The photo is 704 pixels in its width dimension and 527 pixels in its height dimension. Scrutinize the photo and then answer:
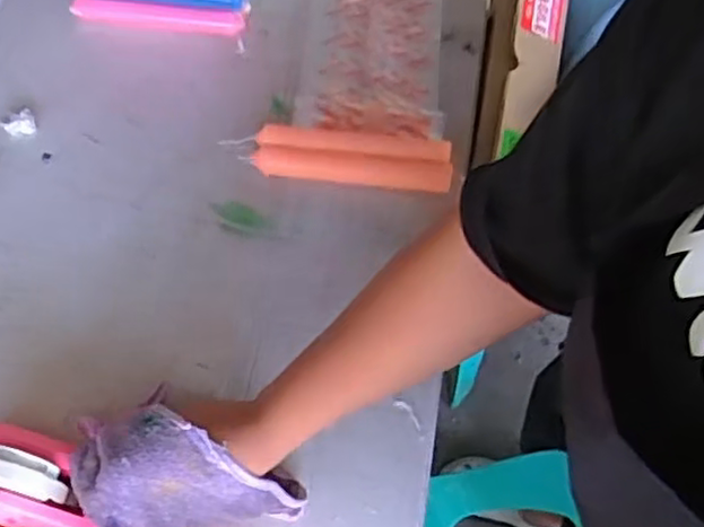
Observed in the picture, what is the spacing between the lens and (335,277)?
2.384 feet

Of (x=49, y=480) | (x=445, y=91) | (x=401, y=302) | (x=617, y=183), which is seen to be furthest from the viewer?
(x=445, y=91)

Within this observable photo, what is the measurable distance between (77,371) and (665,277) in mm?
528

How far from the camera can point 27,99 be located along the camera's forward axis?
82.0cm

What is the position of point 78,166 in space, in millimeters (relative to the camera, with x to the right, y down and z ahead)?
(-296, -104, 795)

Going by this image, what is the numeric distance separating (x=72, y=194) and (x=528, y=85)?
494 mm

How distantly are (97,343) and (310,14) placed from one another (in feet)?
1.559

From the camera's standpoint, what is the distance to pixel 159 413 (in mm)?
517

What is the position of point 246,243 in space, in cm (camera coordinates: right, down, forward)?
(-10.7, -1.9, 75.0)

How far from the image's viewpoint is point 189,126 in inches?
32.06

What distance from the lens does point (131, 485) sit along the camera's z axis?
497 mm

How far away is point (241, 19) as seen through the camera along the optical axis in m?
0.886

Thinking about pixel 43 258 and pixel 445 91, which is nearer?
pixel 43 258

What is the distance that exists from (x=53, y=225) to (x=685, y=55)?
2.082 ft

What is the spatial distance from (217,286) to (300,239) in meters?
0.095

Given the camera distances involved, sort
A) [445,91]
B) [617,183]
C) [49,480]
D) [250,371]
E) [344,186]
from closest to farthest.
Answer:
1. [617,183]
2. [49,480]
3. [250,371]
4. [344,186]
5. [445,91]

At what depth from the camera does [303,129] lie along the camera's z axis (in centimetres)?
79.3

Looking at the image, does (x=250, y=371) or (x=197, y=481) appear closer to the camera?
(x=197, y=481)

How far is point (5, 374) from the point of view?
2.174ft

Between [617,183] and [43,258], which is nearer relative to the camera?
[617,183]

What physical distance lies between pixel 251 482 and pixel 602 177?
1.036 feet

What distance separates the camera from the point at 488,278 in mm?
442

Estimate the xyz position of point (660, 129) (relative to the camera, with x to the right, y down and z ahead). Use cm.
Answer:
(10.9, -4.7, 29.2)
